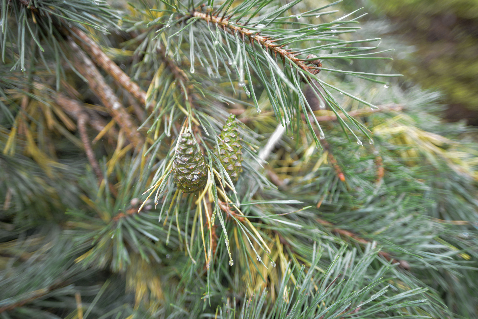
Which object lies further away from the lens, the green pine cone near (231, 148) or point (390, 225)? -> Of the green pine cone near (231, 148) and point (390, 225), the more distant from the viewpoint is point (390, 225).
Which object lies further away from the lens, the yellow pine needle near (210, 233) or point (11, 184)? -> Of the yellow pine needle near (210, 233) and point (11, 184), the more distant from the viewpoint is point (11, 184).
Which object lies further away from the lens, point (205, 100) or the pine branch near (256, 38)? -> Of point (205, 100) and the pine branch near (256, 38), the more distant from the viewpoint is point (205, 100).
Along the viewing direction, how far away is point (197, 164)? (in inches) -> Seen from the camera, point (197, 164) lies at a depth of 6.8 inches.
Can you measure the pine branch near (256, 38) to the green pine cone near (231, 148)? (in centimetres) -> From the pine branch near (256, 38) to the green pine cone near (231, 148) it is 7.4 centimetres.
